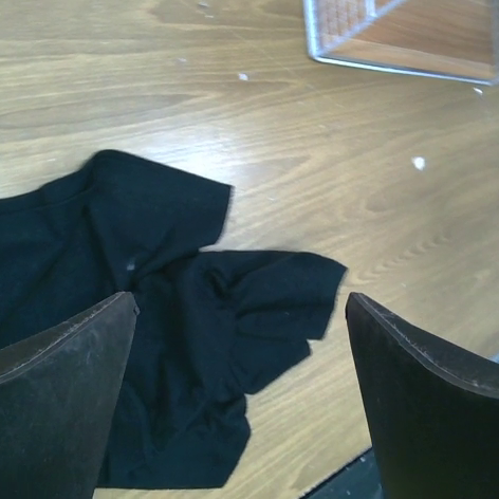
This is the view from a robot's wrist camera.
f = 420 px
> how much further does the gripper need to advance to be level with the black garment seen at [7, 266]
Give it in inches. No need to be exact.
3 inches
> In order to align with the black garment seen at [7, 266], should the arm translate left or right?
left
